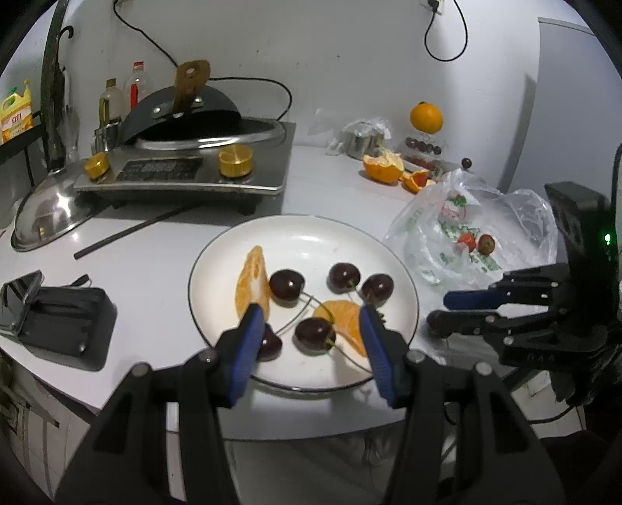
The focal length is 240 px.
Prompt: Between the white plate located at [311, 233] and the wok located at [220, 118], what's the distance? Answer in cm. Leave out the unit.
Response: 32.3

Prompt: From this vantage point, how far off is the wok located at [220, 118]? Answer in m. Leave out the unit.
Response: 0.388

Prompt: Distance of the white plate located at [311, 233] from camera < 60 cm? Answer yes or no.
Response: Yes.

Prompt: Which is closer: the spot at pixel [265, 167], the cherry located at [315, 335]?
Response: cherry located at [315, 335]

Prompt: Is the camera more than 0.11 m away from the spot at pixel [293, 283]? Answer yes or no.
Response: Yes.

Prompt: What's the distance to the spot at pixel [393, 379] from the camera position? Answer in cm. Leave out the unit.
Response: 6.9

